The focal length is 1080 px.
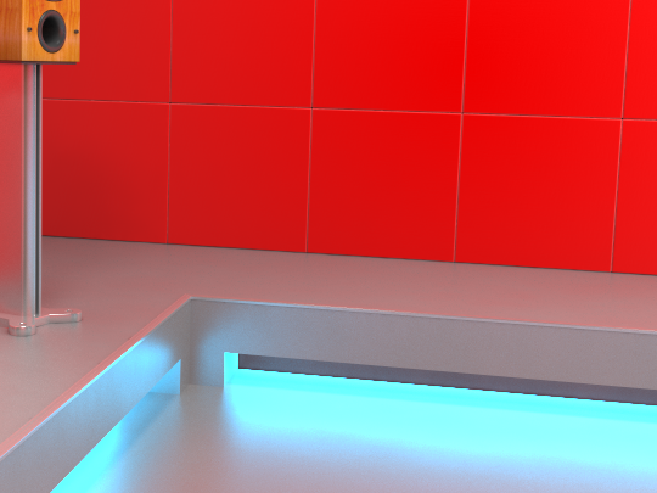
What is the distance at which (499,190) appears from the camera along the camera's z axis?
3632 mm

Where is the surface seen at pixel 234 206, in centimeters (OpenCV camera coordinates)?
(-33, -14, 375)

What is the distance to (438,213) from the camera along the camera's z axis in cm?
367

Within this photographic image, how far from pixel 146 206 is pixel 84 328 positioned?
1.24 m

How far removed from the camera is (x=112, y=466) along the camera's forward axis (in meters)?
2.40

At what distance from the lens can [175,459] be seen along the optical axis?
2465 mm

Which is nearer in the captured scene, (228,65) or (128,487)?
(128,487)

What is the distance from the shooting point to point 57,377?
7.18 ft

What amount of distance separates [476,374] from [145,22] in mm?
1644

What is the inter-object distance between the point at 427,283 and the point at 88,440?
55.8 inches

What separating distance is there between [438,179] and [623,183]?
22.9 inches

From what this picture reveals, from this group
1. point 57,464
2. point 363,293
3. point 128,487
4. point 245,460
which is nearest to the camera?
point 57,464

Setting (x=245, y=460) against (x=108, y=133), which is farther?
(x=108, y=133)

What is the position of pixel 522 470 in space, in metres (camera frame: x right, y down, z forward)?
(0.44, 0.51, 2.53)

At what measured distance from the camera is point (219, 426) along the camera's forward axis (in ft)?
8.86

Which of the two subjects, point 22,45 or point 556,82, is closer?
point 22,45

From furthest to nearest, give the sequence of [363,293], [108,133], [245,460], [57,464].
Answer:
[108,133] → [363,293] → [245,460] → [57,464]

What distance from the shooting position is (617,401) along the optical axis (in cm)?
309

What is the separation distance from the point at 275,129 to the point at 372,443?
1391 millimetres

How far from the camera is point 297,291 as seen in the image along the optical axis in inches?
123

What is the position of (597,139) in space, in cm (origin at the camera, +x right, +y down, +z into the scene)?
(86, -35, 357)

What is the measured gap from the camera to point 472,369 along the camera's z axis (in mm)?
2923

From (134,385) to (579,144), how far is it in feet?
5.85
